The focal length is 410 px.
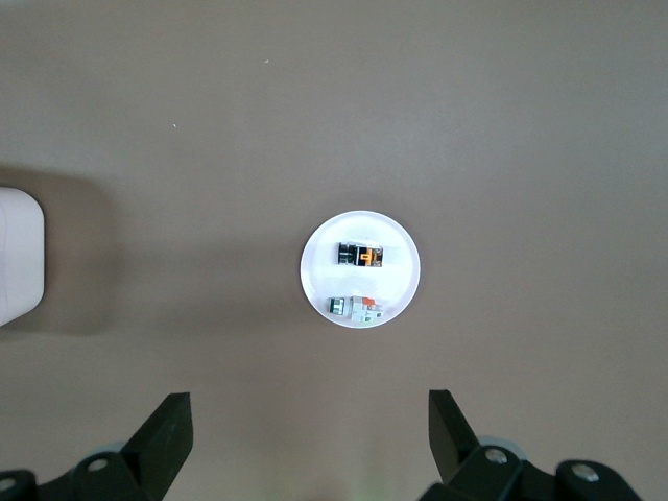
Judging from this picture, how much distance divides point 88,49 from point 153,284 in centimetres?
36.3

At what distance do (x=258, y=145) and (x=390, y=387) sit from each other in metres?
0.445

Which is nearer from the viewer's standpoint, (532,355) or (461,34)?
(461,34)

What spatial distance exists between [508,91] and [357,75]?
0.228 metres

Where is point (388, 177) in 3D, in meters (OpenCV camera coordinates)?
(0.080, -0.114, 0.621)

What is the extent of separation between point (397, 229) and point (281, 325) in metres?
0.241

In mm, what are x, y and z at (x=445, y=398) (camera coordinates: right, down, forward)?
(37, 50, 136)

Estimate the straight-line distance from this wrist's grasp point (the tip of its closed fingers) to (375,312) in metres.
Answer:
0.461

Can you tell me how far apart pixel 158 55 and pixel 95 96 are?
0.114 metres

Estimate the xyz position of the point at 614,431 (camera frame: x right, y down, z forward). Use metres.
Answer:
(0.476, 0.308, 0.685)

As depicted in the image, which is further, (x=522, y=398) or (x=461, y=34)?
(x=522, y=398)

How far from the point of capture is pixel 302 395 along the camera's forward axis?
67.4cm

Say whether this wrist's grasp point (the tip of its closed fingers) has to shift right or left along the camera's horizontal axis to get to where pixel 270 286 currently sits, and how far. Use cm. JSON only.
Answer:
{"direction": "left", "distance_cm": 9.4}

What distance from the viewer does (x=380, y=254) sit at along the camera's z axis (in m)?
0.624

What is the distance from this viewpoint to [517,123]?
1.996 feet

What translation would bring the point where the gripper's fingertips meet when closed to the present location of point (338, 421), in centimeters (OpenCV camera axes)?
(1.4, 22.6, 51.8)

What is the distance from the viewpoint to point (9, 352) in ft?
2.172

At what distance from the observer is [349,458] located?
0.693m

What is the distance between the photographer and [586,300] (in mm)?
650

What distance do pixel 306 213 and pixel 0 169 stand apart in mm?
476

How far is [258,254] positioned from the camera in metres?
0.638

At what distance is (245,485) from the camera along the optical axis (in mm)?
700

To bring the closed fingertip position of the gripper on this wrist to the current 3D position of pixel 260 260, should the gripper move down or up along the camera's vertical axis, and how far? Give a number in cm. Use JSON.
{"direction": "up", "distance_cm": 4.7}

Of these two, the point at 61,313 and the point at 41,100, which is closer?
the point at 41,100

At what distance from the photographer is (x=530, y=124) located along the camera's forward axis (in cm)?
60.9
